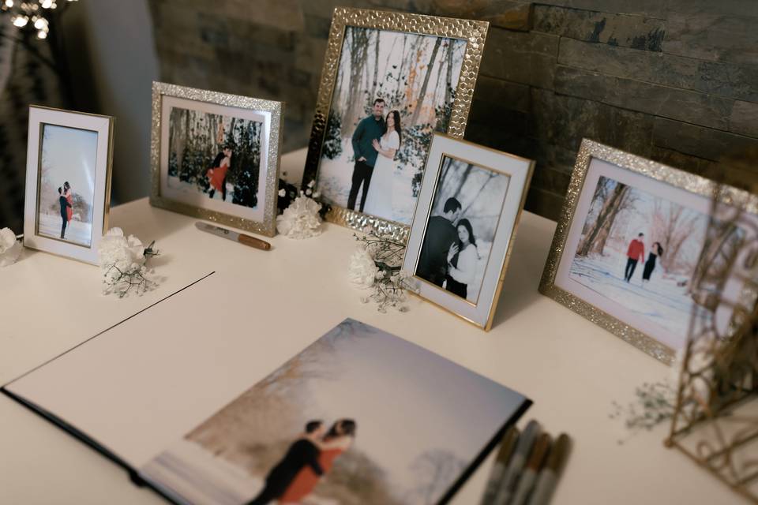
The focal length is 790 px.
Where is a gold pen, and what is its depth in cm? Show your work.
Location: (234, 236)
Endpoints: (195, 223), (270, 247)
Apparent size = sqrt((270 - 195)^2 + (247 - 223)^2) = 79 px
Actual size: about 12.6 cm
Depth = focal length * actual size / apparent size = 790 * 12.6 / 79 = 126.0 cm
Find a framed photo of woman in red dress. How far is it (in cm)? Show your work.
Location: (216, 155)
Endpoints: (159, 83), (273, 233)
Apparent size = sqrt((273 - 159)^2 + (233 - 83)^2) = 188 px
Actual size: about 30.7 cm
Depth = focal length * actual size / apparent size = 790 * 30.7 / 188 = 129.0 cm
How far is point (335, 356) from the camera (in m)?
1.024
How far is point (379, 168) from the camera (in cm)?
128.1
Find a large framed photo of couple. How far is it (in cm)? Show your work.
Location: (388, 110)
Endpoints: (342, 224), (424, 16)
Apparent size = sqrt((424 - 342)^2 + (224 - 16)^2) = 224 px
Actual size: about 35.8 cm
Depth = focal length * actual size / apparent size = 790 * 35.8 / 224 = 126.3 cm
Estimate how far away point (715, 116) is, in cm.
116.0
